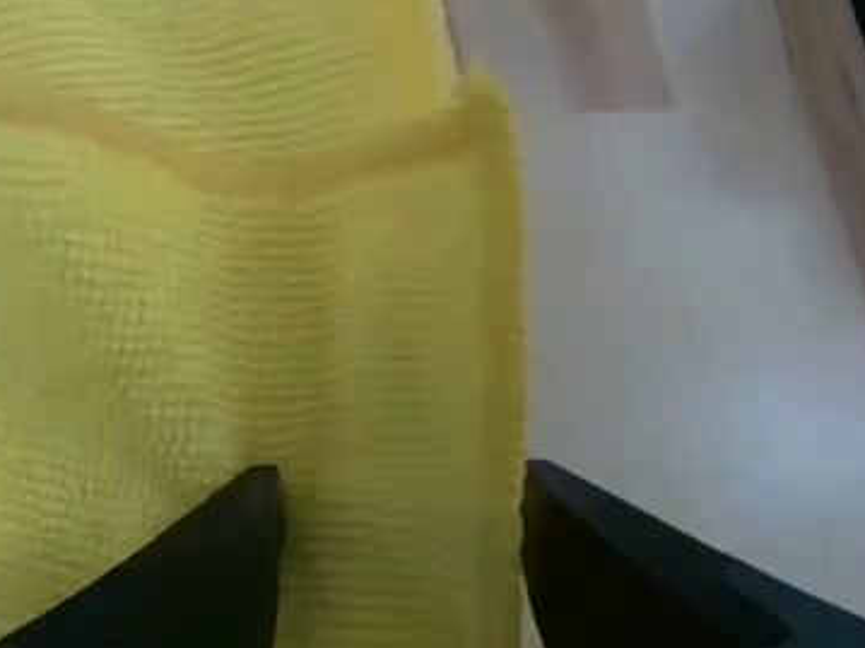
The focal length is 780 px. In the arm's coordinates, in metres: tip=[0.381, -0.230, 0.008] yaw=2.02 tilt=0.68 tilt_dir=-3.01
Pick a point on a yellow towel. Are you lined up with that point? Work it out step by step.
Yellow towel: at (34, 198)
Going straight down, the gripper lands at: (394, 498)
Offset right in the image ≈ -0.052 m
Offset up in the image ≈ 0.040 m
Image right, in the arm's axes = (cos(yaw), sin(yaw)) = (cos(2.02), sin(2.02)) = (-0.434, 0.901)
Image up, in the arm's axes = (-sin(yaw), cos(yaw)) = (-0.901, -0.434)
Move = offset right × image right + offset up × image up = -0.052 × (-0.434, 0.901) + 0.040 × (-0.901, -0.434) = (-0.013, -0.064) m
New position = tip + move = (0.381, -0.230) + (-0.013, -0.064) = (0.368, -0.294) m
Length of the move = √((-0.013)² + (-0.064)²) = 0.065 m
Lined up (within 0.02 m)? 0.065 ≥ 0.02, so no
